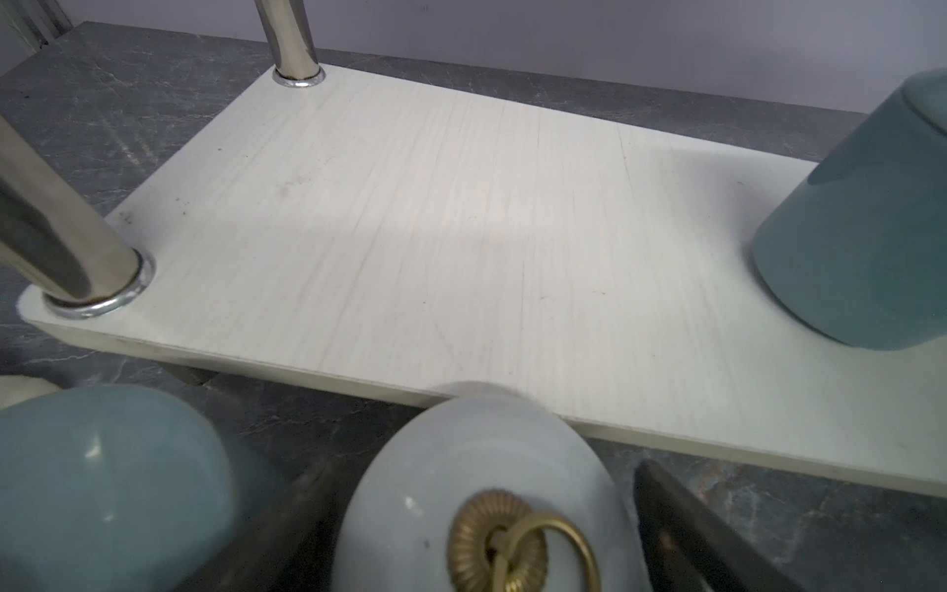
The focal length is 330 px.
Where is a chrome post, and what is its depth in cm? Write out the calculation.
Location: (297, 72)
Opposite edges: (269, 46), (311, 36)
Size in the image = sqrt((311 - 269)**2 + (46 - 36)**2) = 43 px
Real size ~ 2.4 cm
Depth = focal length * real size / size in the image = 330 * 2.4 / 43 = 18.4 cm
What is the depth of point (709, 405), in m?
0.122
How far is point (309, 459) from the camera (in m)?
0.154
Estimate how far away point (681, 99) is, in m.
0.424
